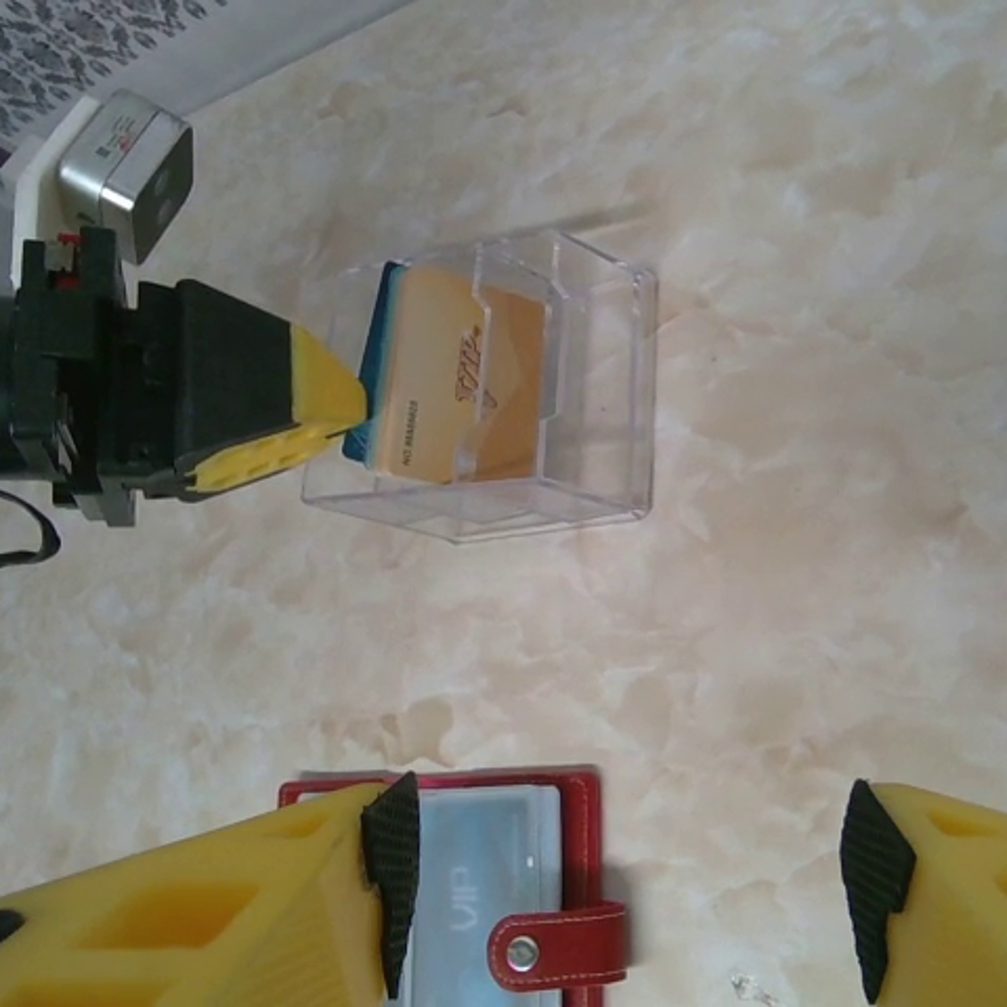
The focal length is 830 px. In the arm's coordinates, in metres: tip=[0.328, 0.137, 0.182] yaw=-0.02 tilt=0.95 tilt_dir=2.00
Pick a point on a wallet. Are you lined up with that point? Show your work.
Wallet: pixel (485, 882)
Spot straight below the gripper: (939, 825)
Gap right in the picture ≈ -0.154 m
Gap up in the picture ≈ -0.017 m
Picture right, in the arm's axes = (cos(yaw), sin(yaw)) = (cos(-0.02), sin(-0.02)) = (1.000, -0.020)
Picture up, in the arm's axes = (-sin(yaw), cos(yaw)) = (0.020, 1.000)
Move = gap right × picture right + gap up × picture up = -0.154 × (1.000, -0.020) + (-0.017) × (0.020, 1.000) = (-0.154, -0.014) m
Goal = tip + move = (0.328, 0.137) + (-0.154, -0.014) = (0.174, 0.123) m
Length of the move = √((-0.154)² + (-0.014)²) = 0.155 m
Lined up (within 0.02 m)? 0.155 ≥ 0.02, so no
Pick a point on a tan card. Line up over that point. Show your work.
Tan card: pixel (466, 378)
Spot straight below the gripper: (939, 825)
Gap right in the picture ≈ -0.140 m
Gap up in the picture ≈ 0.160 m
Picture right, in the arm's axes = (cos(yaw), sin(yaw)) = (cos(-0.02), sin(-0.02)) = (1.000, -0.020)
Picture up, in the arm's axes = (-sin(yaw), cos(yaw)) = (0.020, 1.000)
Move = gap right × picture right + gap up × picture up = -0.140 × (1.000, -0.020) + 0.160 × (0.020, 1.000) = (-0.137, 0.163) m
Goal = tip + move = (0.328, 0.137) + (-0.137, 0.163) = (0.191, 0.300) m
Length of the move = √((-0.137)² + 0.163²) = 0.213 m
Lined up already (within 0.02 m)? 0.213 ≥ 0.02, so no
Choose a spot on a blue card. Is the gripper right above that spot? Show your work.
Blue card: pixel (376, 357)
Spot straight below the gripper: (939, 825)
Gap right in the picture ≈ -0.165 m
Gap up in the picture ≈ 0.166 m
Picture right, in the arm's axes = (cos(yaw), sin(yaw)) = (cos(-0.02), sin(-0.02)) = (1.000, -0.020)
Picture up, in the arm's axes = (-sin(yaw), cos(yaw)) = (0.020, 1.000)
Move = gap right × picture right + gap up × picture up = -0.165 × (1.000, -0.020) + 0.166 × (0.020, 1.000) = (-0.162, 0.169) m
Goal = tip + move = (0.328, 0.137) + (-0.162, 0.169) = (0.166, 0.306) m
Length of the move = √((-0.162)² + 0.169²) = 0.234 m
Lined up (within 0.02 m)? 0.234 ≥ 0.02, so no
